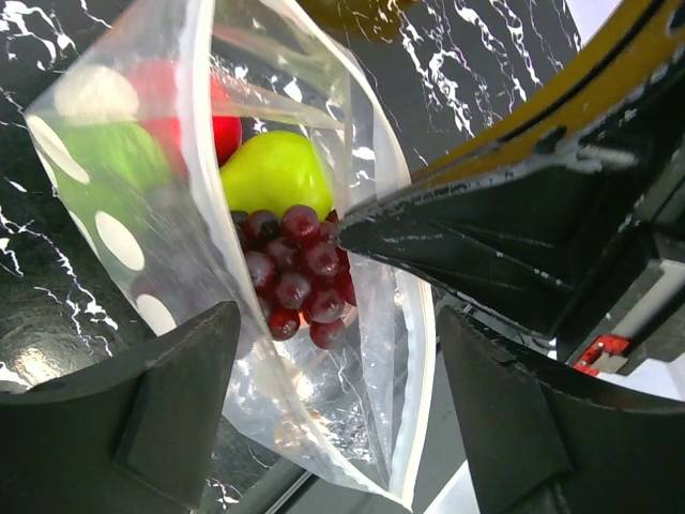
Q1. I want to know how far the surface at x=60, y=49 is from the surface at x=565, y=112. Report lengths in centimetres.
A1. Roughly 33.6 centimetres

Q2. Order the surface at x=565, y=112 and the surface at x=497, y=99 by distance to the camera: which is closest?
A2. The surface at x=565, y=112

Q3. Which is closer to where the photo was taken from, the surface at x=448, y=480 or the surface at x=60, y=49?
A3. The surface at x=60, y=49

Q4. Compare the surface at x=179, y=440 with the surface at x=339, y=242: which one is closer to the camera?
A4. The surface at x=179, y=440

